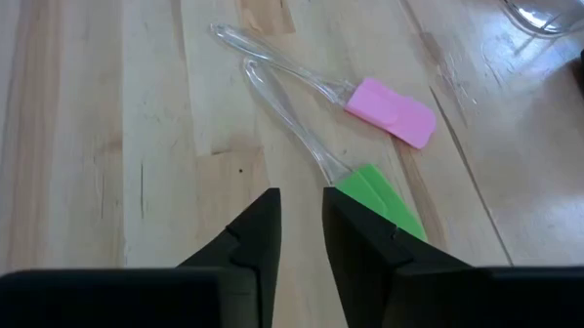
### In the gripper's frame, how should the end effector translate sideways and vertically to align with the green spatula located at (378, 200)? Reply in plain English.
To line the gripper up with the green spatula located at (378, 200) in its own frame, it should move 51 mm right and 42 mm down.

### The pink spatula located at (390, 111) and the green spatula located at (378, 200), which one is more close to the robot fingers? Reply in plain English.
The fingertips lie closer to one of the pink spatula located at (390, 111) and the green spatula located at (378, 200): the green spatula.

